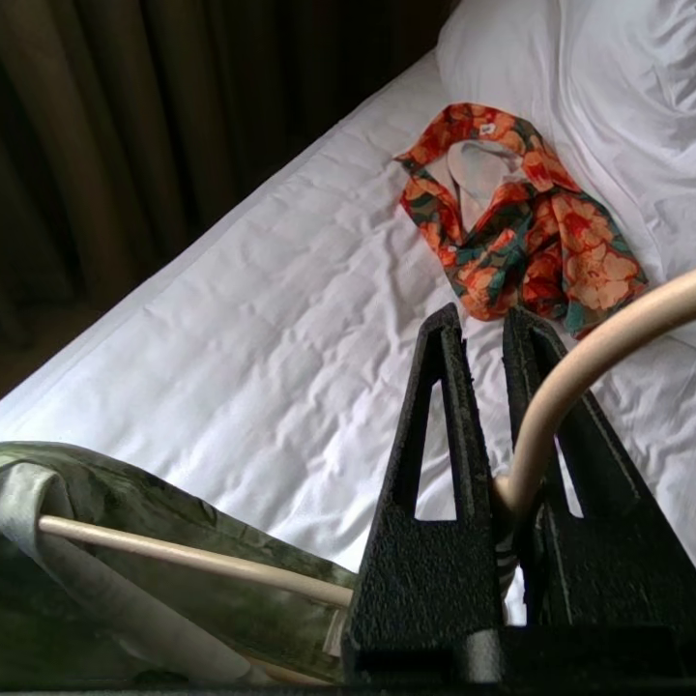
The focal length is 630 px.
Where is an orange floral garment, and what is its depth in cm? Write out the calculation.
Pixel: (540, 257)
Opposite edges: (446, 271), (571, 180)
Apparent size = sqrt((571 - 446)^2 + (271 - 180)^2) = 155 px
Actual size ≈ 21.6 cm
Depth = focal length * actual size / apparent size = 630 * 21.6 / 155 = 87.8 cm
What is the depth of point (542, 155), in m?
0.890
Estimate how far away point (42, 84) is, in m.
1.193
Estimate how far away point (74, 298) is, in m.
1.621
